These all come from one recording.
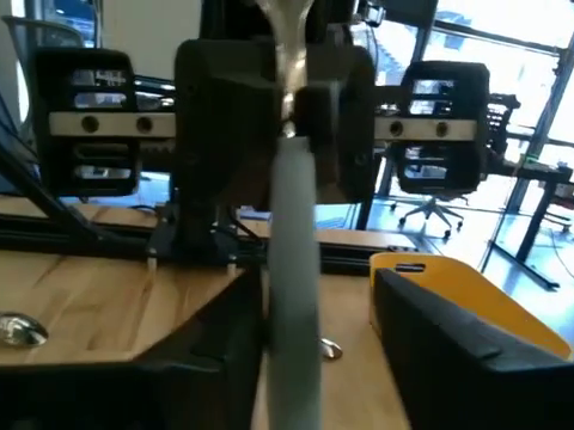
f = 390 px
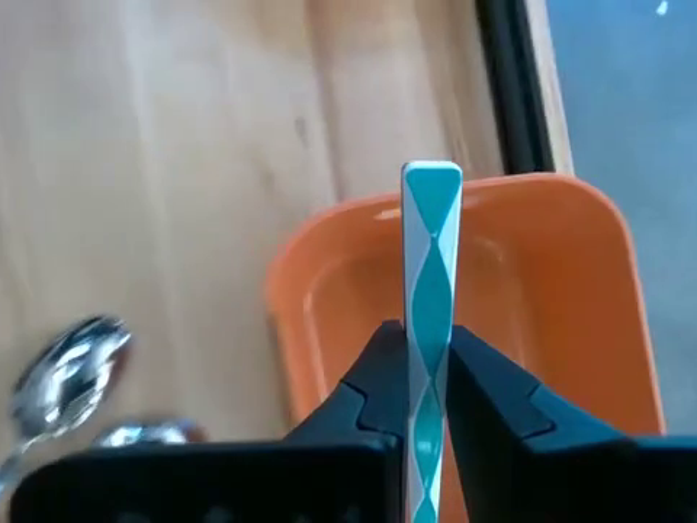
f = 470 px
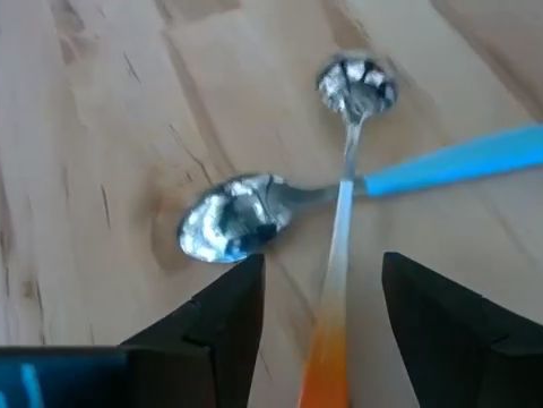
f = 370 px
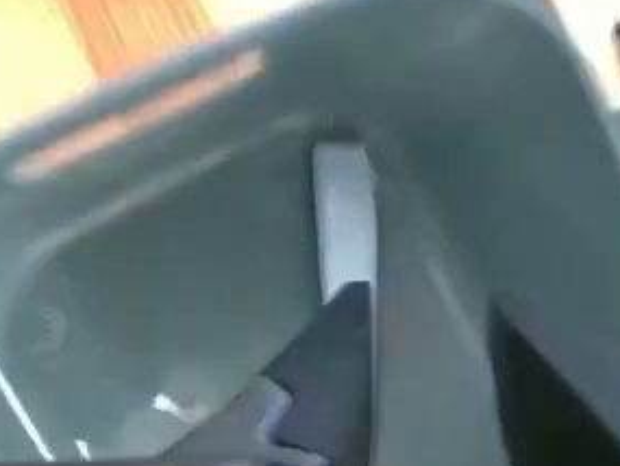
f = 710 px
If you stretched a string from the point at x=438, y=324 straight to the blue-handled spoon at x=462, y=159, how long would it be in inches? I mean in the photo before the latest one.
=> 3
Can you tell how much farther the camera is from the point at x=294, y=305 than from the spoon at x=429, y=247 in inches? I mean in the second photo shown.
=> 5
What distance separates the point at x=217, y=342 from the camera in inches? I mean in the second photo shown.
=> 9
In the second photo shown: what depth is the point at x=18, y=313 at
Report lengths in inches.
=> 9
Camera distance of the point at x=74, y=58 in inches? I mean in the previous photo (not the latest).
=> 6
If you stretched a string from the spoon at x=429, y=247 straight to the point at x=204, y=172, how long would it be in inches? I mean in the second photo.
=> 7
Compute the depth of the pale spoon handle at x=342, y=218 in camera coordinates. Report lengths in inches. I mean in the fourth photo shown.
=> 7
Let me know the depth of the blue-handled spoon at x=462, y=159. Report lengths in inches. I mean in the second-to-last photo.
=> 5
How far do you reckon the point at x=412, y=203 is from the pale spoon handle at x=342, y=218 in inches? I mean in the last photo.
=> 1
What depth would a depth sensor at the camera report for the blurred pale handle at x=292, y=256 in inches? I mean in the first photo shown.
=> 4
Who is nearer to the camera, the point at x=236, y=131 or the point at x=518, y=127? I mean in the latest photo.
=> point at x=518, y=127
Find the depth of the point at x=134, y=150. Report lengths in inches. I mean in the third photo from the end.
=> 9
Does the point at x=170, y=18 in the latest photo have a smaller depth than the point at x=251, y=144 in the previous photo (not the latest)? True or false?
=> false
